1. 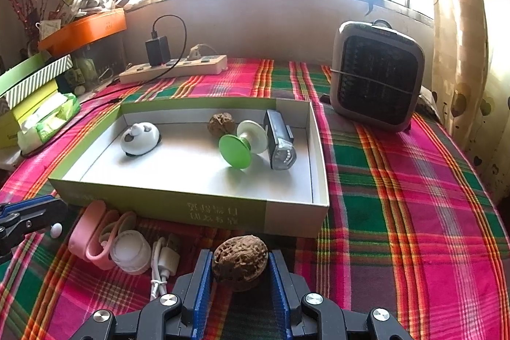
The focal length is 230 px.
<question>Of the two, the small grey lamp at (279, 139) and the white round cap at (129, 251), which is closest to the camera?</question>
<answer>the white round cap</answer>
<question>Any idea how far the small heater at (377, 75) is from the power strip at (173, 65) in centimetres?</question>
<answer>38 cm</answer>
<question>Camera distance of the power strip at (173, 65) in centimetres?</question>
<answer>40 cm</answer>
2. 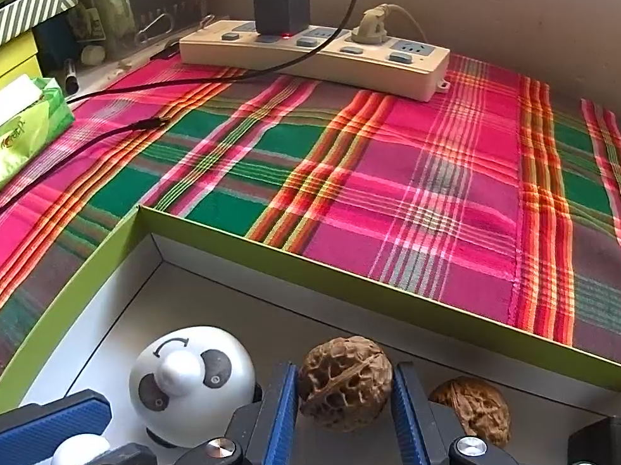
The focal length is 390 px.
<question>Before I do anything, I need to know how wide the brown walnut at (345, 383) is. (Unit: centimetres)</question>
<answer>3 cm</answer>
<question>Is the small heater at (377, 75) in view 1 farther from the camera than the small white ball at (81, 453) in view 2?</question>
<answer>yes</answer>
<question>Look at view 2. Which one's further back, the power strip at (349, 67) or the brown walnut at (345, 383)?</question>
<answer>the power strip</answer>
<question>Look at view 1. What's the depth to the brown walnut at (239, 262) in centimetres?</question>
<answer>11 cm</answer>
